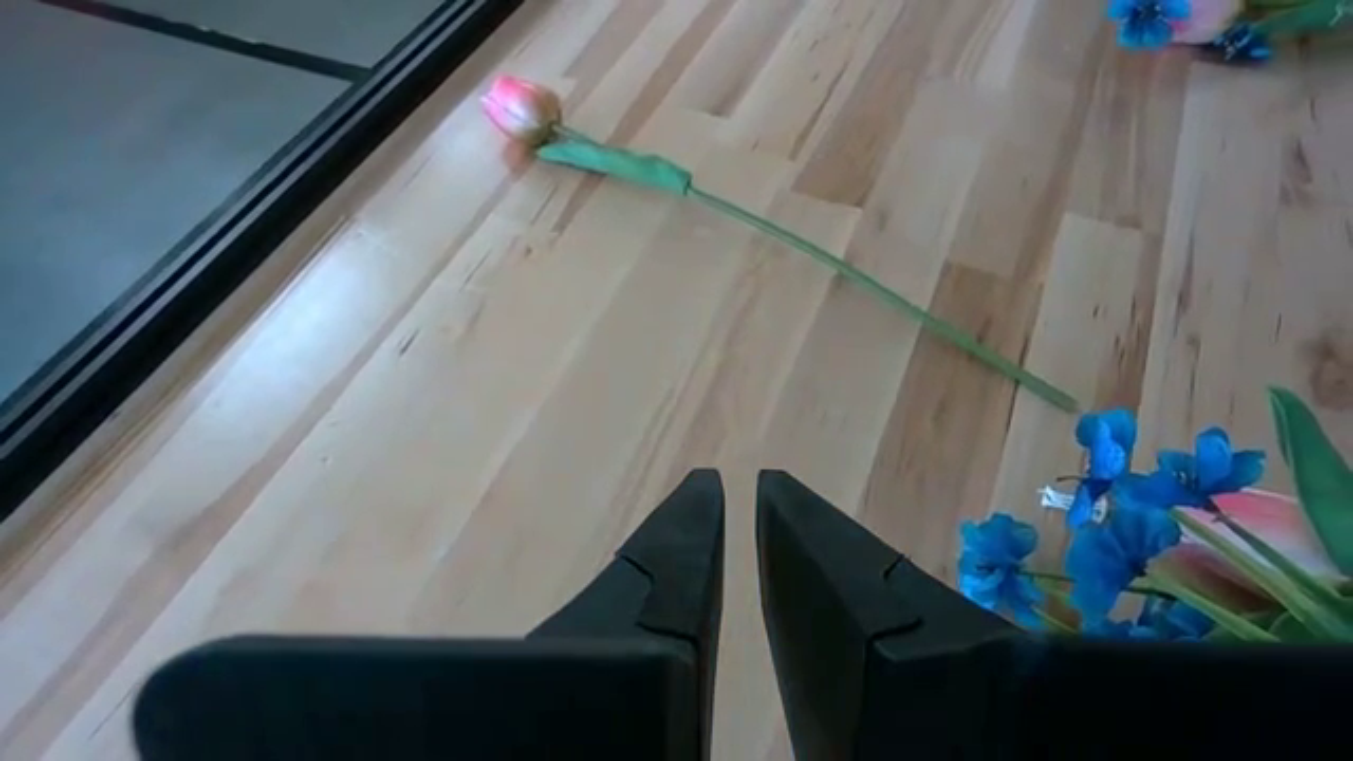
5.1 cm of clearance, enough for the pink tulip at pixel column 523, row 106? (Y/N)
Answer: Y.
how far away is the broad green leaf at pixel column 1313, row 461 from the camera in this shot
Answer: 18.8 cm.
